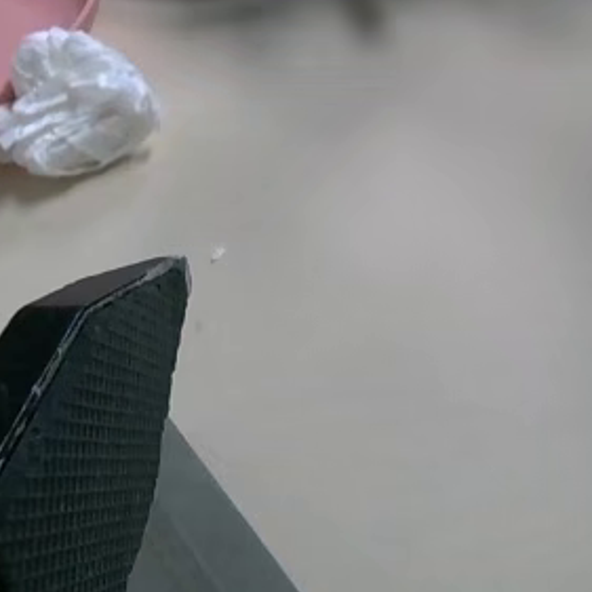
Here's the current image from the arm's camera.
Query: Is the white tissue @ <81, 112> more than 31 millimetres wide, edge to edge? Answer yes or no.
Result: yes
